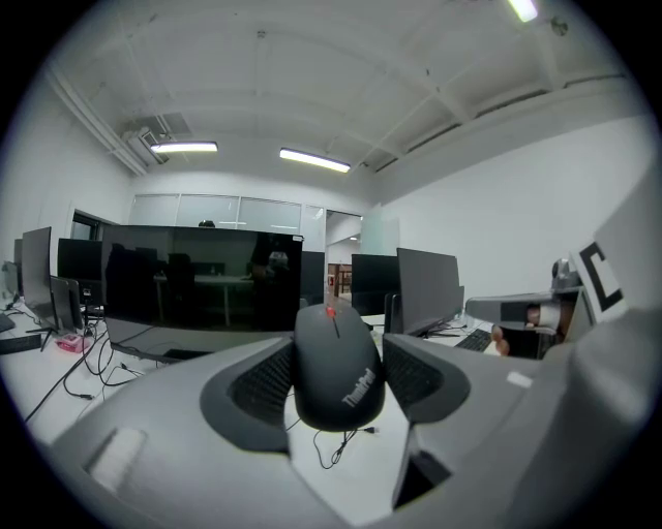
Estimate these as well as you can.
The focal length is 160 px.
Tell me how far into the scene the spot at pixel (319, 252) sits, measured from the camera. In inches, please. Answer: roughly 31.6 inches
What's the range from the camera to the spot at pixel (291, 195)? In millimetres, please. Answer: roughly 2730 millimetres
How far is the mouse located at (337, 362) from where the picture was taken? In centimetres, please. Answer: roughly 9.5 centimetres
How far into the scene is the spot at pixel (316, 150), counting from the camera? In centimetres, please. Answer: roughly 274.9 centimetres
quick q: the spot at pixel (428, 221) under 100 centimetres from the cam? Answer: no
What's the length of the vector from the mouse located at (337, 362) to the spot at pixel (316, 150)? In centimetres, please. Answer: roughly 356.6 centimetres
